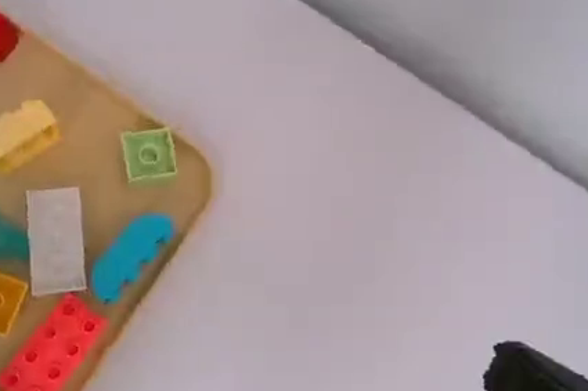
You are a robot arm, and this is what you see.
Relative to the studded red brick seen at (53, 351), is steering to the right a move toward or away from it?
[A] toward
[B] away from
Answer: B
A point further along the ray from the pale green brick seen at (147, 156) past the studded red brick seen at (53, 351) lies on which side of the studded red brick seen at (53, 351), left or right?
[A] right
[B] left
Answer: B
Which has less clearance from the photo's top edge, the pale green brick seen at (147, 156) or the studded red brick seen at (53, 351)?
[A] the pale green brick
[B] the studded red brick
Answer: A
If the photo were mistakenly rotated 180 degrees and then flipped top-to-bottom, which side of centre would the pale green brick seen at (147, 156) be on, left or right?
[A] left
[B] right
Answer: B
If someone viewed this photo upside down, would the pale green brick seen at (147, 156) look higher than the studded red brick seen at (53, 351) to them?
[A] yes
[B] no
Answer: B
